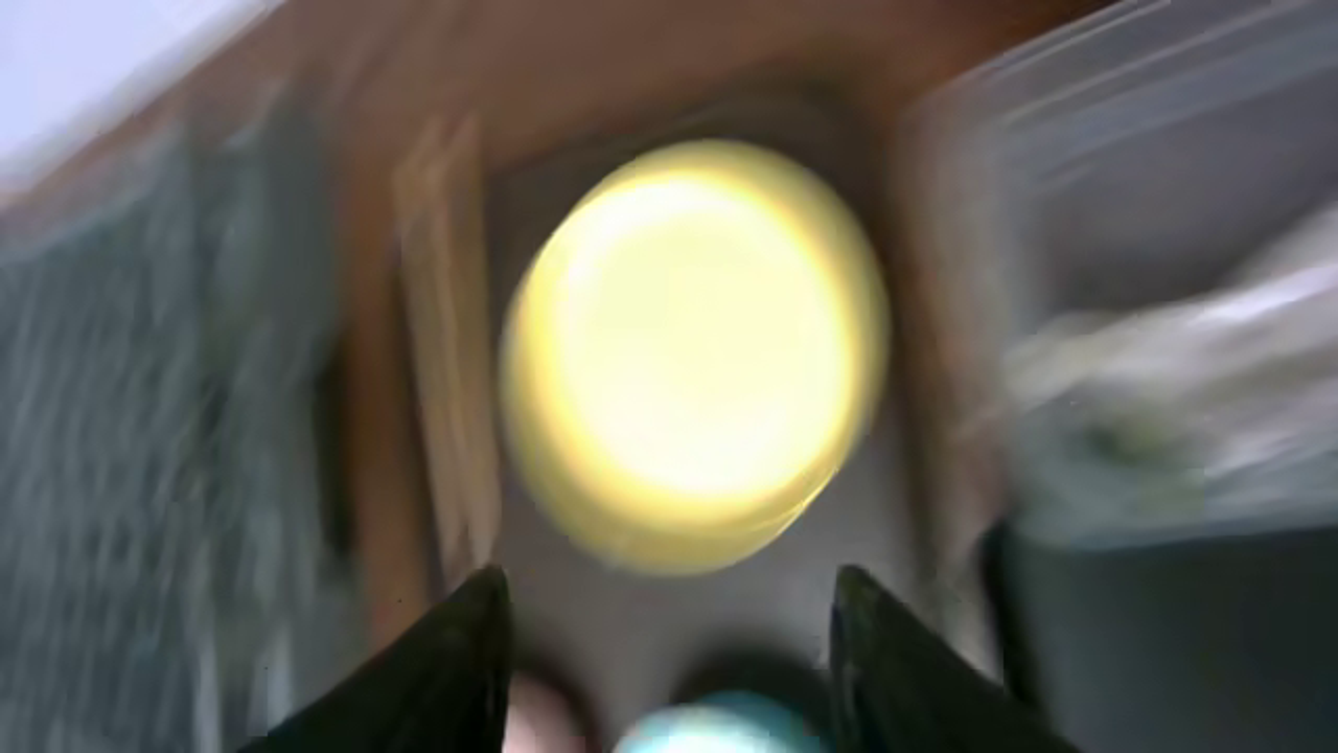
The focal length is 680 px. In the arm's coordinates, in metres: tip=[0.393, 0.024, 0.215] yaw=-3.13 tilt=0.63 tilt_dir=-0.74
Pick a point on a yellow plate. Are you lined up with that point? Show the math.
Yellow plate: pixel (695, 346)
Spot straight below the gripper: (909, 449)
Error right in the picture ≈ -0.099 m
Error up in the picture ≈ 0.044 m
Picture right, in the arm's axes = (cos(yaw), sin(yaw)) = (cos(-3.13), sin(-3.13)) = (-1.000, -0.012)
Picture up, in the arm's axes = (-sin(yaw), cos(yaw)) = (0.012, -1.000)
Move = error right · picture right + error up · picture up = -0.099 · (-1.000, -0.012) + 0.044 · (0.012, -1.000) = (0.100, -0.043) m
New position = tip + move = (0.393, 0.024) + (0.100, -0.043) = (0.493, -0.019) m
Length of the move = √(0.100² + (-0.043)²) = 0.109 m
Lined up (within 0.02 m)? 0.109 ≥ 0.02, so no
